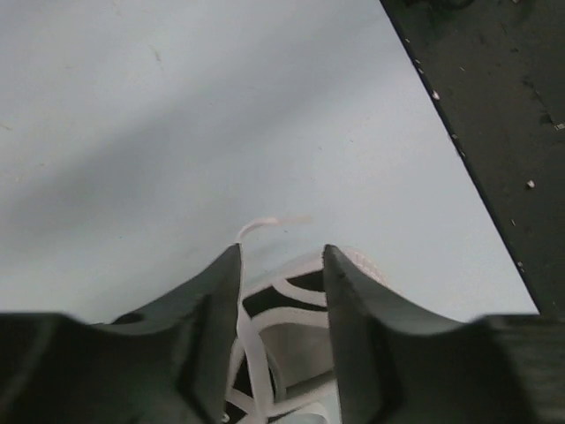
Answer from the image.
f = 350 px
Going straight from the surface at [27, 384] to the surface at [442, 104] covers 27 cm.
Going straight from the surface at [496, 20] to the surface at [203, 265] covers 27 cm.
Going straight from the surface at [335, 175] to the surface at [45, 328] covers 23 cm.
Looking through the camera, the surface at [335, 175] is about 25 cm away.
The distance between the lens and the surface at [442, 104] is 24 cm.
